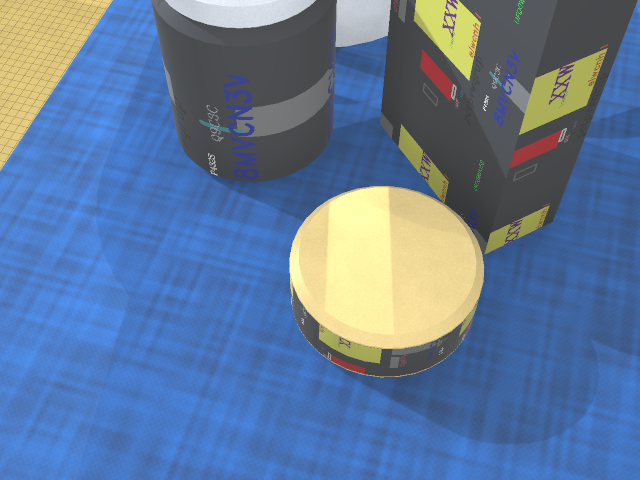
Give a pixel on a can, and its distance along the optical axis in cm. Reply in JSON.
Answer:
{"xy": [385, 280], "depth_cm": 36.3}

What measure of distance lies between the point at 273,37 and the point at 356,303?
0.117 metres

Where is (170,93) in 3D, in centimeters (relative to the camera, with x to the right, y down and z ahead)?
(-7.3, -7.1, 41.6)

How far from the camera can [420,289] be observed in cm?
36.0

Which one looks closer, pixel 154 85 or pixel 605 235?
pixel 605 235

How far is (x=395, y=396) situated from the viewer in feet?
1.214

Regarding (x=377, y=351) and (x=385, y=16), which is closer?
(x=377, y=351)

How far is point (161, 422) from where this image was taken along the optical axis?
363 mm

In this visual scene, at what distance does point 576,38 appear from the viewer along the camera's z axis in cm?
31.1

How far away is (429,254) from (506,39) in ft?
0.320

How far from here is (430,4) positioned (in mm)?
363

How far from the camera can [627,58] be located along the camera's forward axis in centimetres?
49.3

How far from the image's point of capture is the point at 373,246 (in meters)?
0.373

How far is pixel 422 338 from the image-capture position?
0.350m

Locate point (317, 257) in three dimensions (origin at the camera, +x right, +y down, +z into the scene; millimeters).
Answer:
(-1, 8, 369)

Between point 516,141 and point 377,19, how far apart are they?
0.173m

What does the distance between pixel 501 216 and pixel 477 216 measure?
15mm

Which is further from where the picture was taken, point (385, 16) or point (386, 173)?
point (385, 16)
